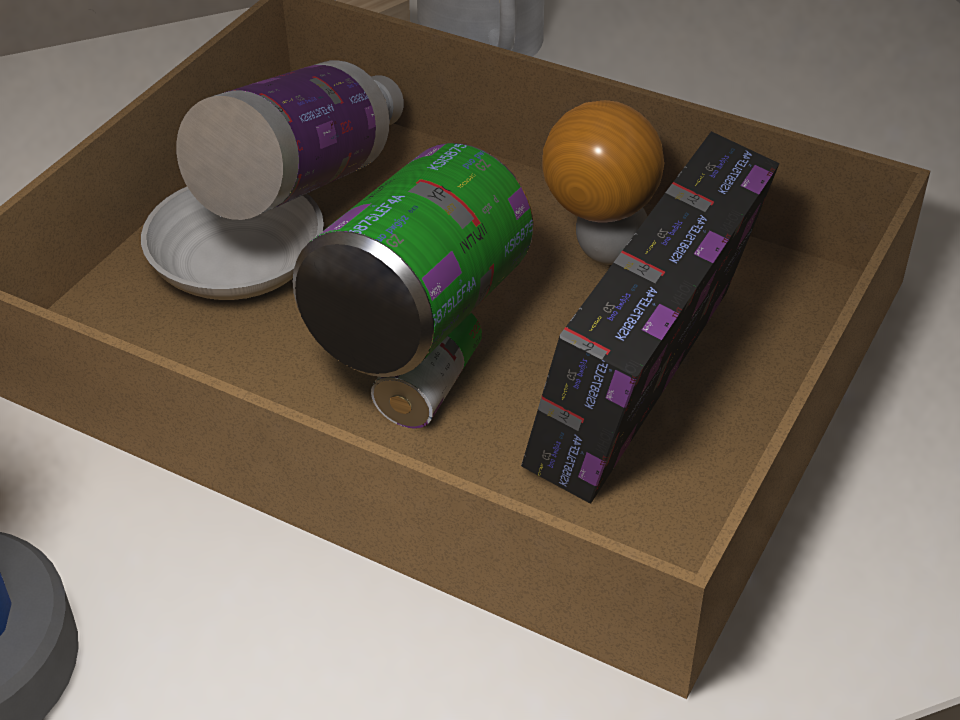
Tell me if the bowl at <227, 246> is nearer to the camera than 0.4 metres.
A: No
B: Yes
A
what depth is the battery at <429, 380> at
A: 0.482 metres
B: 0.702 metres
C: 1.023 metres
B
Who's farther from the camera here, the spot at pixel <815, 351> or the can at <413, 259>?
A: the spot at pixel <815, 351>
B: the can at <413, 259>
A
What depth would a depth sensor at the camera report for the bottle at <284, 136>?
A: 1.359 metres
B: 0.199 metres
C: 0.716 metres
D: 0.378 metres
C
How far does the spot at pixel <764, 167> lie from the point of view of this shot?
A: 2.946 metres
B: 0.352 metres
C: 0.715 metres
D: 1.451 metres
C
depth of the spot at pixel <342, 93>
A: 0.167 metres
B: 0.360 metres
C: 1.662 metres
D: 0.773 metres
D
What is the depth value of the spot at pixel <269, 663>?
A: 1.201 metres
B: 0.324 metres
C: 0.168 metres
D: 0.624 metres
D
Between the spot at pixel <415, 429> and the spot at pixel <534, 589>, which is at greater depth?
A: the spot at pixel <415, 429>
B: the spot at pixel <534, 589>
A
